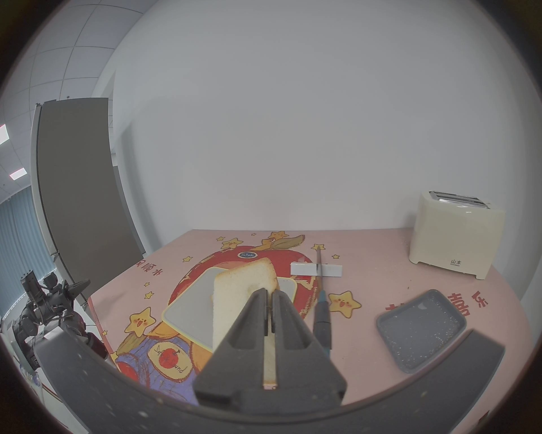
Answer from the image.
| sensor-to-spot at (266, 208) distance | 57.4cm |
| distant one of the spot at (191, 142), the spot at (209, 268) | the spot at (191, 142) |
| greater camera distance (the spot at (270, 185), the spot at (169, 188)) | the spot at (169, 188) |
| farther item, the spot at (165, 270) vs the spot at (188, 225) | the spot at (188, 225) |
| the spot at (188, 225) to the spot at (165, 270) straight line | 39.6cm |
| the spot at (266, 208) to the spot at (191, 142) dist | 46.6cm |
